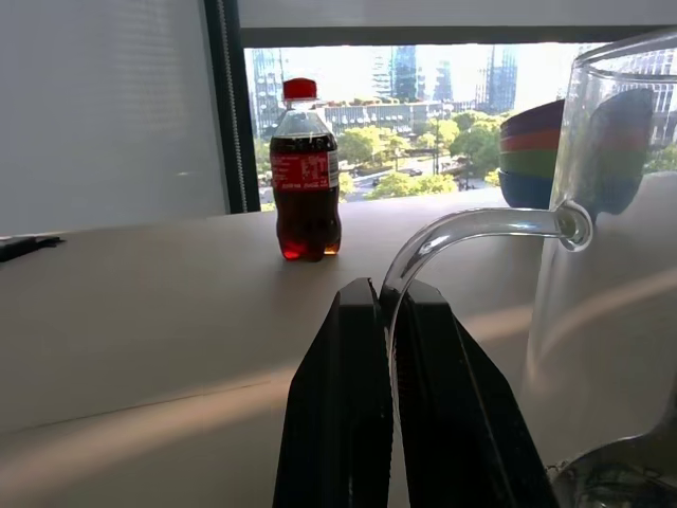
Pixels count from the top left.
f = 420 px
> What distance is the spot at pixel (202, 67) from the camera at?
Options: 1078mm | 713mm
713mm
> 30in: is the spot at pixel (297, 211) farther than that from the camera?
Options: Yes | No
No
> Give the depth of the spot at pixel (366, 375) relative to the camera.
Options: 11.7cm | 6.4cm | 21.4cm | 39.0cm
6.4cm
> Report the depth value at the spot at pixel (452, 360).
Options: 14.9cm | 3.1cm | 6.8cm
6.8cm
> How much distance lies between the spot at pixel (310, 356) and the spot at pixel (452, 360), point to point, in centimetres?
2.4cm
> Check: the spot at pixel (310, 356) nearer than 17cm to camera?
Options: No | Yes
Yes
